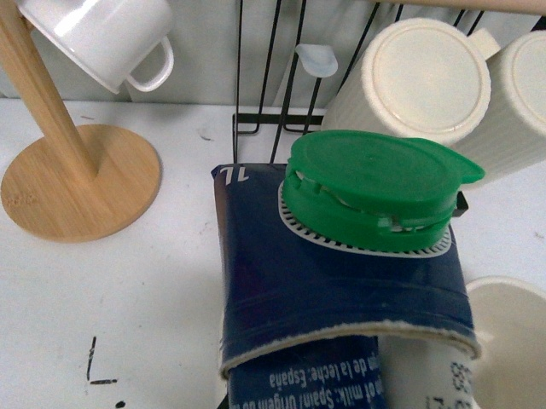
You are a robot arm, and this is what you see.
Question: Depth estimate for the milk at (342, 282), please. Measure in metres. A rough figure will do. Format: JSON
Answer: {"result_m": 0.07}

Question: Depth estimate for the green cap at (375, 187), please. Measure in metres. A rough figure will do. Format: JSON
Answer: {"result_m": 0.08}

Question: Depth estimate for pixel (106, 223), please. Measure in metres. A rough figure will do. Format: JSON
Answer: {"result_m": 0.27}

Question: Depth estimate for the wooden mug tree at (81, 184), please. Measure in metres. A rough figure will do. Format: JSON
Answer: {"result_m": 0.28}

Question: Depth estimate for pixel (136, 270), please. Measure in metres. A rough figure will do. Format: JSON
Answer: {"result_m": 0.26}

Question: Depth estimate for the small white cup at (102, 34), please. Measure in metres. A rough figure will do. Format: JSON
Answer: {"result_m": 0.20}

